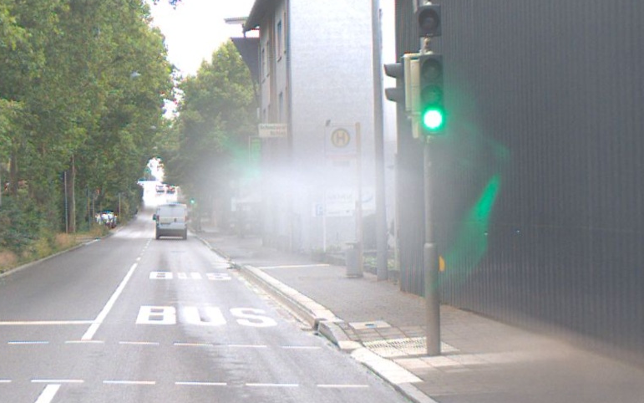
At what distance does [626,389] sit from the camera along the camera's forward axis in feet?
39.0

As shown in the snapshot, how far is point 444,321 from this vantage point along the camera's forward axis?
18577mm

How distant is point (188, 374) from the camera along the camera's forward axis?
44.4 feet

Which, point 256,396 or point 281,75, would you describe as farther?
point 281,75

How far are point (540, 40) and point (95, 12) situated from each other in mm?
36833

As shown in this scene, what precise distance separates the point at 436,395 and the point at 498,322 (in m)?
6.39

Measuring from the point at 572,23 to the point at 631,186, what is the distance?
2.50m

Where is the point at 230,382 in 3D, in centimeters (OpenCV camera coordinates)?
(-90, 169, 1316)

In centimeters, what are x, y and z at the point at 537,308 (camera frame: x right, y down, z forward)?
(263, 125, 1679)

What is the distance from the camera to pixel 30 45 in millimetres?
38449

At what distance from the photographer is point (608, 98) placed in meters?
14.1

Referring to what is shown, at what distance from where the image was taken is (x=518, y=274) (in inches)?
690

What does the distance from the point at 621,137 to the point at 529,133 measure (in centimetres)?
336

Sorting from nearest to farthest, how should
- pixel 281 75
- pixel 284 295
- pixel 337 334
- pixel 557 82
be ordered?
pixel 557 82 → pixel 337 334 → pixel 284 295 → pixel 281 75

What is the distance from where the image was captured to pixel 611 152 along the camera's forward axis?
14.1 m

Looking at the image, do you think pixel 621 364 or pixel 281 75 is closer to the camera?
pixel 621 364

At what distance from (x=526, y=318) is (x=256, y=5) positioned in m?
41.3

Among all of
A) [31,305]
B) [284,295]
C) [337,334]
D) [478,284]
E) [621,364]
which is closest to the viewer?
[621,364]

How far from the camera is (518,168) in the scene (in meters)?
17.6

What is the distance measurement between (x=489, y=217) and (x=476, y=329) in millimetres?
2144

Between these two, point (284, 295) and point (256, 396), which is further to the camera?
point (284, 295)

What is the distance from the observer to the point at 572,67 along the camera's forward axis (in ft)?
50.2

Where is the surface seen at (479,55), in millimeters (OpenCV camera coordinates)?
(2213, -1958, 19387)
